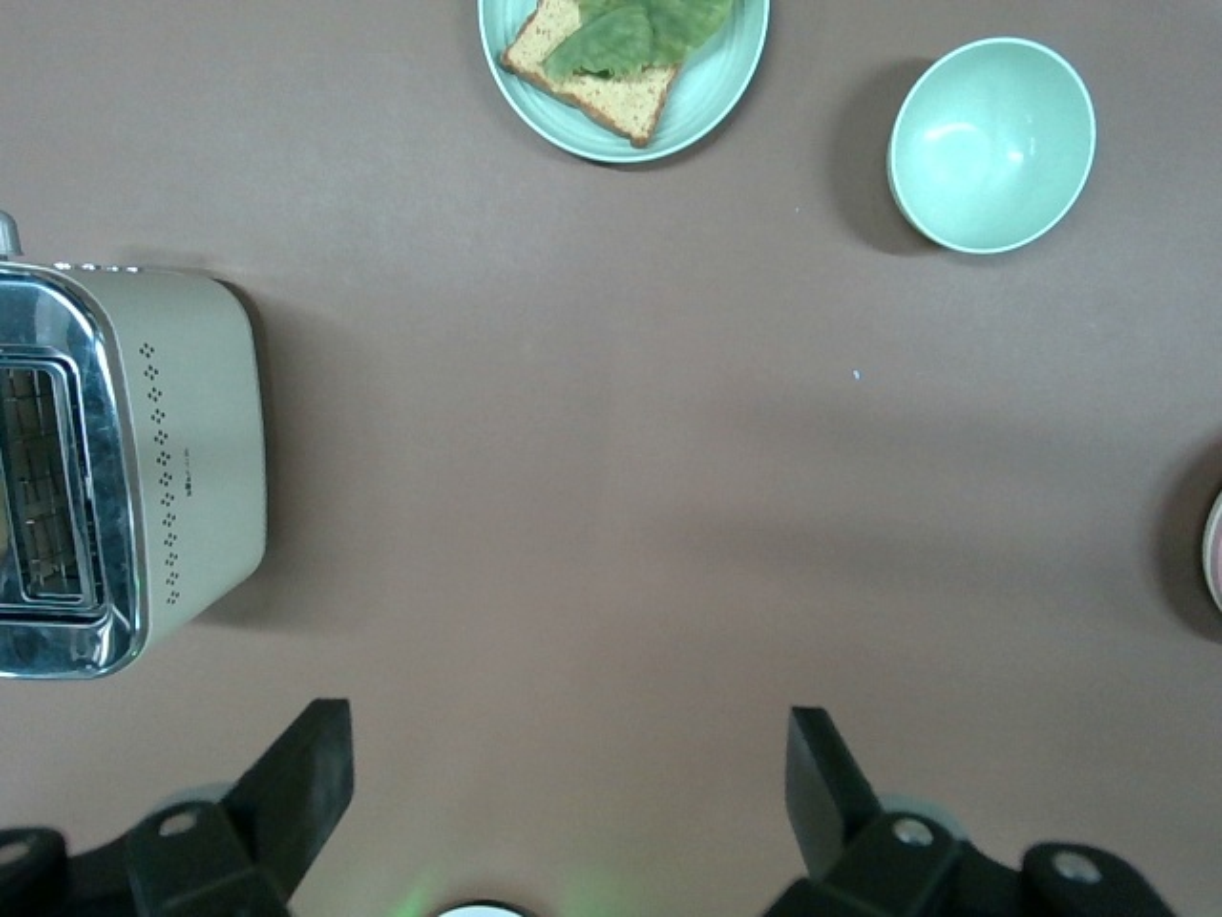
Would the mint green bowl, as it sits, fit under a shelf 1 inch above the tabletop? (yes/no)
No.

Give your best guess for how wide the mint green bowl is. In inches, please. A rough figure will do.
Around 5 inches.

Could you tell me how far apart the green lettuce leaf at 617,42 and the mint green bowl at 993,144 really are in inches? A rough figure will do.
Around 11 inches.

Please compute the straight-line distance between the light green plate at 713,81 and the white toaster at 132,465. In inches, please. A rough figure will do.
Around 18 inches.

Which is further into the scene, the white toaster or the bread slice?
The bread slice.

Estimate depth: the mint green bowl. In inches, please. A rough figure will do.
Around 21 inches.

